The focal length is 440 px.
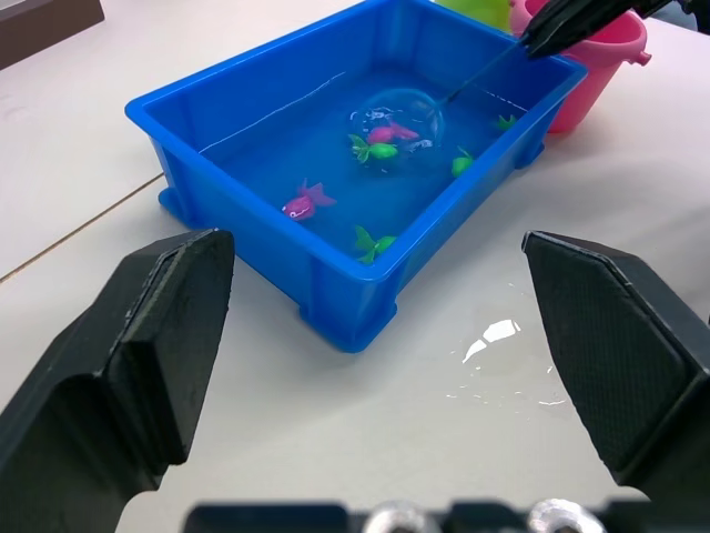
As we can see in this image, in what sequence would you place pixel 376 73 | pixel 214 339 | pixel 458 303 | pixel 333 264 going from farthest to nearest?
1. pixel 376 73
2. pixel 458 303
3. pixel 333 264
4. pixel 214 339

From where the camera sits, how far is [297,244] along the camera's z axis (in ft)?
0.671

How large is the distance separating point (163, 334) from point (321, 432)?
17.7 cm

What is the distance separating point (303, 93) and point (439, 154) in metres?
0.121

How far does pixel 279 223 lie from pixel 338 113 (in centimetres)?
19.5

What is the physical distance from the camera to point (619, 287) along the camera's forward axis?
0.068m

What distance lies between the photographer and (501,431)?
0.748ft

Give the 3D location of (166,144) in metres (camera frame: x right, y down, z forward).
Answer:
(-0.098, -0.063, 0.227)

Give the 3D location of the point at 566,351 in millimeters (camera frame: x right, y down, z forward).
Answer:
(41, 17, 83)

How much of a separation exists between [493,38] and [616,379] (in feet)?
1.119

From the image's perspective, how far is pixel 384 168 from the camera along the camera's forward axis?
0.324 metres

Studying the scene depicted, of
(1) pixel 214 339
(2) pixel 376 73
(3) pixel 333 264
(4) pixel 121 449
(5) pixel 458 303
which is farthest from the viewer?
(2) pixel 376 73

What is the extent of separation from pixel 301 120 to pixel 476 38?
0.156 meters

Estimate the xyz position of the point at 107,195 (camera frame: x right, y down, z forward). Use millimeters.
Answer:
(-175, -50, 308)

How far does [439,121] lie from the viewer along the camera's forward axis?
0.361m

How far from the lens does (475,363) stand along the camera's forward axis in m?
0.252

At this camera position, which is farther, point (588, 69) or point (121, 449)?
point (588, 69)

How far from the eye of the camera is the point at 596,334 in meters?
0.073

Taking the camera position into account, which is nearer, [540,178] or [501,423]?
[501,423]

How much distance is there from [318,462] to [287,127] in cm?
24.9

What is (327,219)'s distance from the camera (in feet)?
0.956

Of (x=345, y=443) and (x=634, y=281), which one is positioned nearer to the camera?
(x=634, y=281)

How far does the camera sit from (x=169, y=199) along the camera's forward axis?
0.292 m
